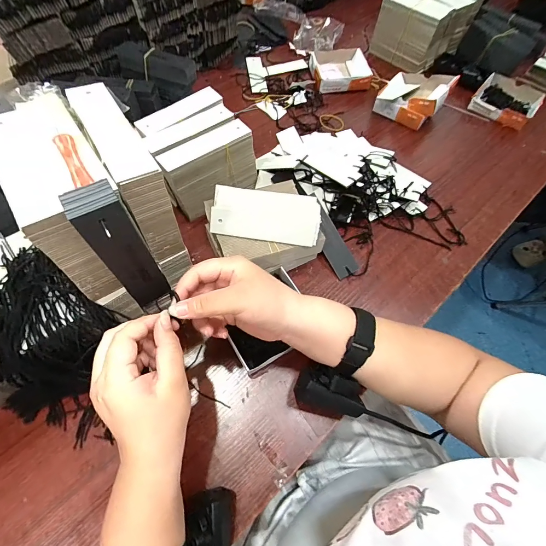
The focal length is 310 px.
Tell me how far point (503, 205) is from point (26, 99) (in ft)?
2.130

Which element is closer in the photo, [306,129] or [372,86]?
[306,129]

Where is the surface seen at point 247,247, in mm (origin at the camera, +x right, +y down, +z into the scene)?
(-32, -32, 377)

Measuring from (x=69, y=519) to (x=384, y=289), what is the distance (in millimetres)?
436

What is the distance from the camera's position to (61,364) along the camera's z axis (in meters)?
0.281

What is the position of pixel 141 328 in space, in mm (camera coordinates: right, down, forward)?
(-108, 46, 254)

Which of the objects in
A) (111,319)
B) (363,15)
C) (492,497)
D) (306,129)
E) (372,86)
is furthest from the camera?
(363,15)

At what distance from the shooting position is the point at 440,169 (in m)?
0.573

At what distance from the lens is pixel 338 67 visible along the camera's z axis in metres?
0.694

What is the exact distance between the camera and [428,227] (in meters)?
0.486

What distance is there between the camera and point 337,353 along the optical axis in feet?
1.003

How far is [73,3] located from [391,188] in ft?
1.849

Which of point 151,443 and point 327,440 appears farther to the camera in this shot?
point 327,440

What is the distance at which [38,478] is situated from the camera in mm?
310

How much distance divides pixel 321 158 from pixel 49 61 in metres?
0.457

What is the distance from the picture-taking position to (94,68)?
21.13 inches

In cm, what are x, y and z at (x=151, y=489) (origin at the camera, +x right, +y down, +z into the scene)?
(-8.9, 16.0, 22.8)

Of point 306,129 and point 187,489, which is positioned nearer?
point 187,489

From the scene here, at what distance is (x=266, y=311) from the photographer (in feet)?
0.895

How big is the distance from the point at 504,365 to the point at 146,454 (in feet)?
1.162

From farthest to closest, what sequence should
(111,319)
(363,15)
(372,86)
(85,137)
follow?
(363,15) → (372,86) → (111,319) → (85,137)

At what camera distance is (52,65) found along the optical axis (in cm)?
49.3

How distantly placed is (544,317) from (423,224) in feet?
3.410
